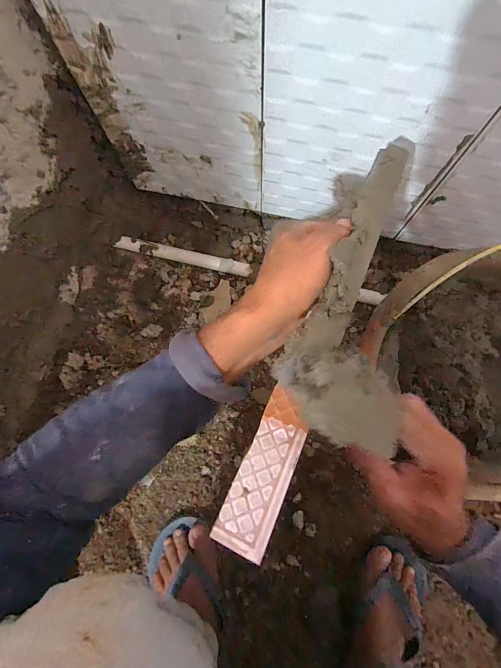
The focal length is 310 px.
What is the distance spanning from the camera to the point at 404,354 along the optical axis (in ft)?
1.440

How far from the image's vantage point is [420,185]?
44.2 centimetres

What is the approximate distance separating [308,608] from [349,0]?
30.49 inches

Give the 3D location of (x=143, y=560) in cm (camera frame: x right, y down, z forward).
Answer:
(-18.1, 38.2, 52.3)

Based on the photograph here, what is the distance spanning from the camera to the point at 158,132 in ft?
1.546

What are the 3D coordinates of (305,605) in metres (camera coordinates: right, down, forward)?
(0.089, 0.442, 0.505)

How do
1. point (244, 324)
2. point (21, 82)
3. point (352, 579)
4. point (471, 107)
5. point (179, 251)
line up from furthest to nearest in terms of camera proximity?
1. point (179, 251)
2. point (352, 579)
3. point (21, 82)
4. point (471, 107)
5. point (244, 324)

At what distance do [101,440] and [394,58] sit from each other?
0.438m

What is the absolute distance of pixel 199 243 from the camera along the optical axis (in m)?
0.652

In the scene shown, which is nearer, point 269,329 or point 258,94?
point 269,329

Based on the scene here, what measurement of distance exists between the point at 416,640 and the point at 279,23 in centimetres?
79.7

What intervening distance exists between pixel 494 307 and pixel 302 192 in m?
0.332

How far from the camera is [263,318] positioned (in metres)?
0.236

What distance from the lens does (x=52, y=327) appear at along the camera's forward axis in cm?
53.7

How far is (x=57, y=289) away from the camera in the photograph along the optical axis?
1.747 ft

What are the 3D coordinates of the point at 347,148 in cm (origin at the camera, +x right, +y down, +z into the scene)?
(13.0, -24.7, 41.3)

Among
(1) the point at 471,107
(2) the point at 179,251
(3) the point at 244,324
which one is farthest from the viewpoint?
(2) the point at 179,251

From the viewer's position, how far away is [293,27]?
30.0 centimetres

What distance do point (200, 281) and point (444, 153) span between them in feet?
1.415

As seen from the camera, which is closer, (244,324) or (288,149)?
(244,324)

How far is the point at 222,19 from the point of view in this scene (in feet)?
1.006

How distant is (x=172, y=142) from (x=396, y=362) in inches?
18.71
